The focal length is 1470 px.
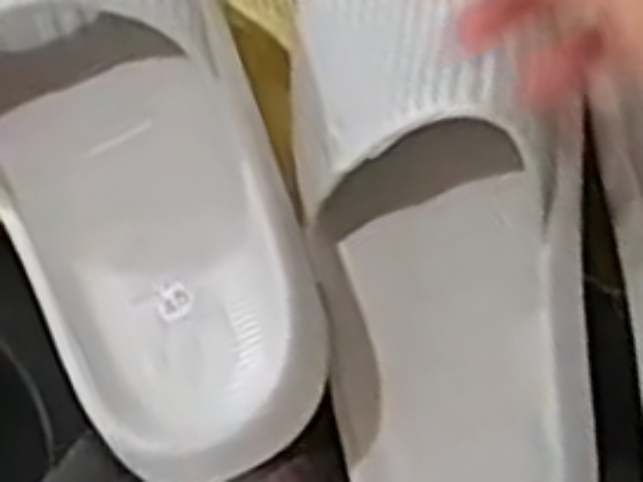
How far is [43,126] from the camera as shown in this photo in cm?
54.9

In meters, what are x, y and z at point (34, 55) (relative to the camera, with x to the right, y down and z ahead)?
(-0.115, -0.074, 0.583)

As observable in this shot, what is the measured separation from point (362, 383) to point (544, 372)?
74 millimetres

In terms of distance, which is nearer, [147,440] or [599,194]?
[147,440]

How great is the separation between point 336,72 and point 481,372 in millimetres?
120

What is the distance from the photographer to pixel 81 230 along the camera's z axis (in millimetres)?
525

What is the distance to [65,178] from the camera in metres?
0.535

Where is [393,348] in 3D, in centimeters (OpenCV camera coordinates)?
(2.7, 4.0, 54.9)

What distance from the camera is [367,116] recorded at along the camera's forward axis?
508mm

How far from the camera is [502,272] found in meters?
0.528

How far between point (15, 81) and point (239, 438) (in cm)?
18.7

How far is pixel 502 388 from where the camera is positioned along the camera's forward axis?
1.706ft

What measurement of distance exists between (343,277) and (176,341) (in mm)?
86

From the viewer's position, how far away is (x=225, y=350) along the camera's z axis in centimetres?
49.3

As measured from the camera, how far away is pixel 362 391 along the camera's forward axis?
21.67 inches

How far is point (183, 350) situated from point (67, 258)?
5.8 centimetres

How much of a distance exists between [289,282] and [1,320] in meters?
0.117

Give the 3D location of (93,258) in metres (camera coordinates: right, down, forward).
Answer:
(-0.081, 0.006, 0.520)

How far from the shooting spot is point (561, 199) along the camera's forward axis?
516 millimetres
